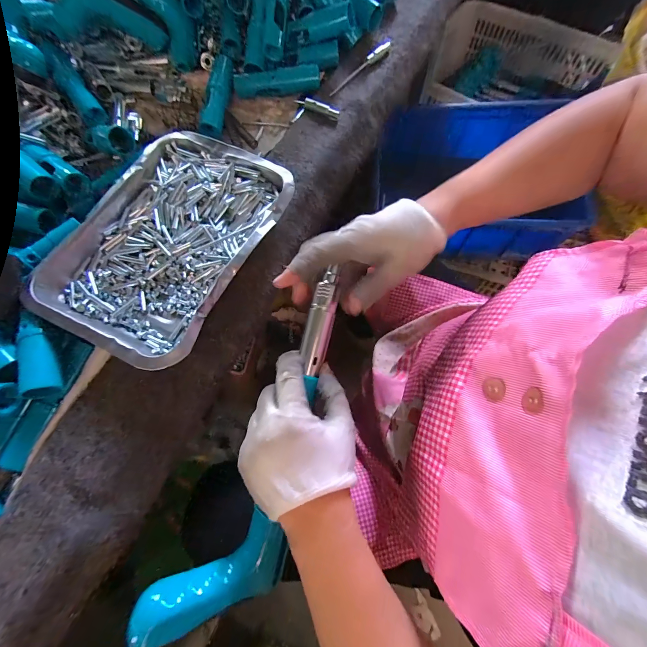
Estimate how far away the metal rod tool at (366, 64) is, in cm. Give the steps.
Opposite edges: (329, 93), (391, 46)
Actual size across the view ≈ 11.0 cm
Size in the image = √((391 - 329)² + (93 - 46)²) = 78 px
Focal length ≈ 300 px
Depth = focal length × actual size / size in the image = 300 × 11.0 / 78 = 42.3 cm
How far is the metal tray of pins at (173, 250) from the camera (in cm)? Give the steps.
Opposite edges: (223, 142), (89, 342)
Actual size across the view ≈ 25.9 cm
Size in the image = √((223 - 89)² + (342 - 142)²) = 241 px
Depth = focal length × actual size / size in the image = 300 × 25.9 / 241 = 32.2 cm
